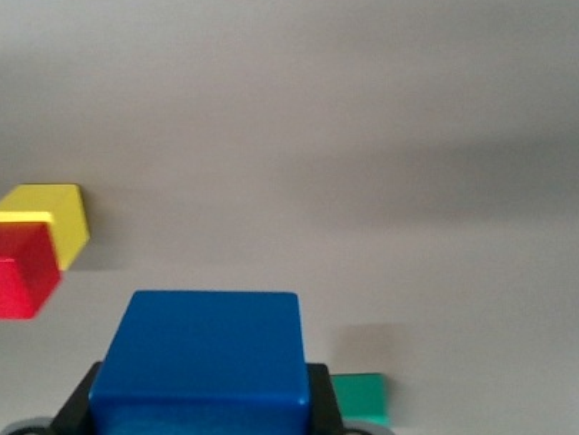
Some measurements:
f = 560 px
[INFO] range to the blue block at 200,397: 13 centimetres.
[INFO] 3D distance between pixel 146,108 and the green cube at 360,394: 29 centimetres.
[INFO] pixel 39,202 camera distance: 39 centimetres.
